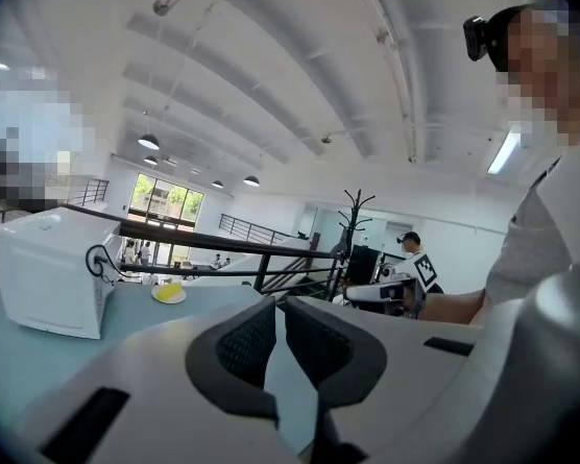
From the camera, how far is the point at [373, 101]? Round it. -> approx. 2.0 m
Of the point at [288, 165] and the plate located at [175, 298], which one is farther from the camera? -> the point at [288, 165]
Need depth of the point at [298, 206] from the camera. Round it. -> approx. 5.2 m
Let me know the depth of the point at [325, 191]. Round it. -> approx. 4.5 m
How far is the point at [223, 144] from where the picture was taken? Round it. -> approx. 4.7 m
